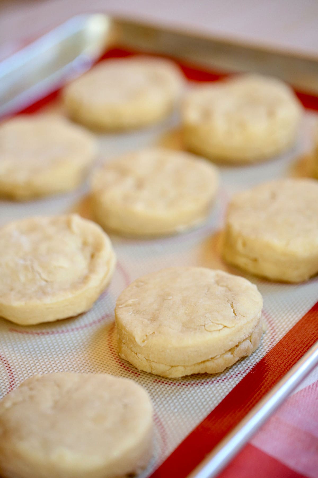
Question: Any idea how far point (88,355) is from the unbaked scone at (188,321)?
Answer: 5.1 cm

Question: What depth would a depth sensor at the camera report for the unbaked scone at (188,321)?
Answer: 36.9 cm

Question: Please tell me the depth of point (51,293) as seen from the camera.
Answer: 39.9 cm

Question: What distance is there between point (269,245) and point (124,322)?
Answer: 8.7 cm

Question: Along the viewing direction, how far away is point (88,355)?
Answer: 38.6 cm

